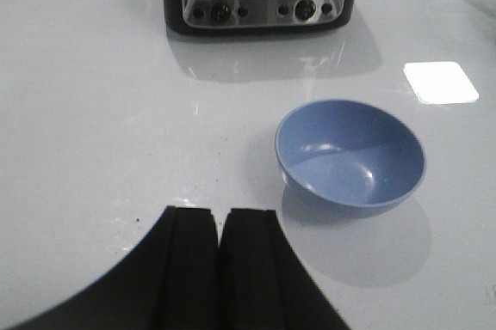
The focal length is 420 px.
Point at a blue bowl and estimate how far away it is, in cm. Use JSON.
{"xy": [345, 153], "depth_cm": 44.7}
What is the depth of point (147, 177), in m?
0.434
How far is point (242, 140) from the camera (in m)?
0.468
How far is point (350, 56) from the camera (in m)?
0.567
